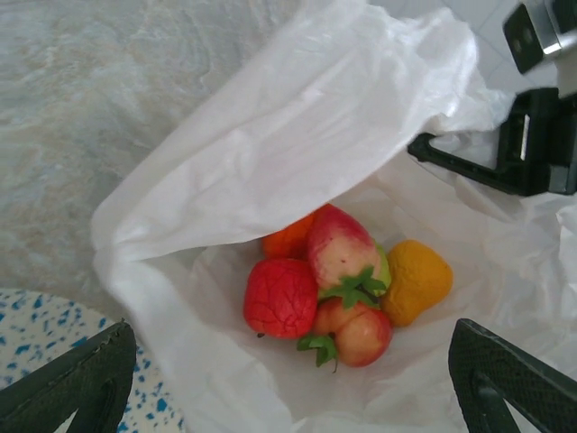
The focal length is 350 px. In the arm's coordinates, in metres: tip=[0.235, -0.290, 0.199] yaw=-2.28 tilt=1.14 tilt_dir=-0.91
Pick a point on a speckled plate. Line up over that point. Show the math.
Speckled plate: pixel (41, 325)
Going straight down, the gripper lands at: (221, 389)
Offset right in the picture: about -0.102 m
Offset up in the picture: about 0.050 m
Picture right, in the arm's axes = (cos(yaw), sin(yaw)) = (cos(-2.28), sin(-2.28)) = (-0.651, -0.759)
Picture up, in the arm's axes = (-sin(yaw), cos(yaw)) = (0.759, -0.651)
Move = offset right * picture right + offset up * picture up = -0.102 * (-0.651, -0.759) + 0.050 * (0.759, -0.651) = (0.104, 0.045) m
Goal = tip + move = (0.235, -0.290) + (0.104, 0.045) = (0.339, -0.245) m
Length of the move = sqrt(0.104^2 + 0.045^2) = 0.113 m
Lined up before the move (within 0.02 m)? 0.113 >= 0.02, so no
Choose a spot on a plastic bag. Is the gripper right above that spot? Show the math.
Plastic bag: pixel (311, 126)
Going straight down, the gripper lands at: (221, 389)
Offset right in the picture: about 0.003 m
Offset up in the picture: about 0.074 m
Picture right, in the arm's axes = (cos(yaw), sin(yaw)) = (cos(-2.28), sin(-2.28)) = (-0.651, -0.759)
Picture up, in the arm's axes = (-sin(yaw), cos(yaw)) = (0.759, -0.651)
Move = offset right * picture right + offset up * picture up = 0.003 * (-0.651, -0.759) + 0.074 * (0.759, -0.651) = (0.054, -0.050) m
Goal = tip + move = (0.235, -0.290) + (0.054, -0.050) = (0.289, -0.340) m
Length of the move = sqrt(0.054^2 + (-0.050)^2) = 0.074 m
Lined up (within 0.02 m)? 0.074 >= 0.02, so no
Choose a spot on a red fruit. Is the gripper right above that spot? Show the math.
Red fruit: pixel (281, 293)
Going straight down, the gripper lands at: (221, 389)
Offset right in the picture: about 0.049 m
Offset up in the picture: about 0.075 m
Picture right, in the arm's axes = (cos(yaw), sin(yaw)) = (cos(-2.28), sin(-2.28)) = (-0.651, -0.759)
Picture up, in the arm's axes = (-sin(yaw), cos(yaw)) = (0.759, -0.651)
Move = offset right * picture right + offset up * picture up = 0.049 * (-0.651, -0.759) + 0.075 * (0.759, -0.651) = (0.025, -0.086) m
Goal = tip + move = (0.235, -0.290) + (0.025, -0.086) = (0.260, -0.376) m
Length of the move = sqrt(0.025^2 + (-0.086)^2) = 0.090 m
Lined up (within 0.02 m)? 0.090 >= 0.02, so no
